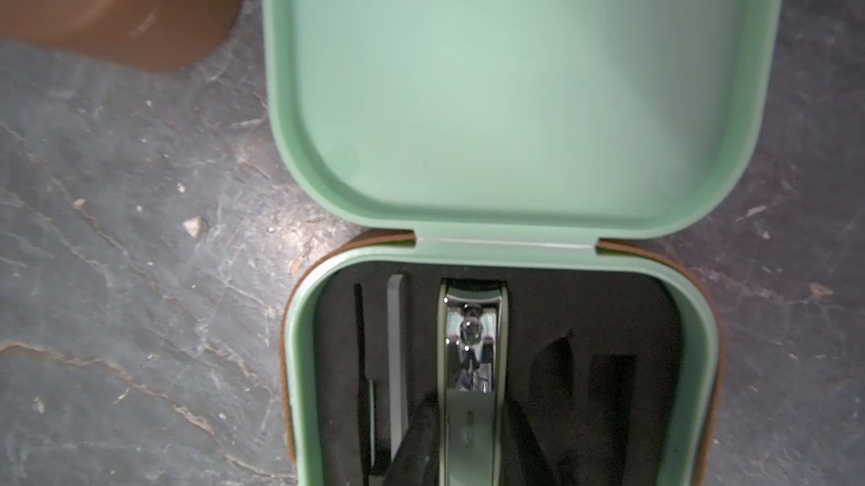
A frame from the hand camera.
**Question:** From where this photo was taken, how far away is the mint green case at pixel <517, 103>?
1: 46 millimetres
2: 135 millimetres
3: 79 millimetres
**Answer:** 3

**Question:** Is the arm lined up on the mint green case at pixel <517, 103>, give or take 33 millimetres?
1: No
2: Yes
**Answer:** 1

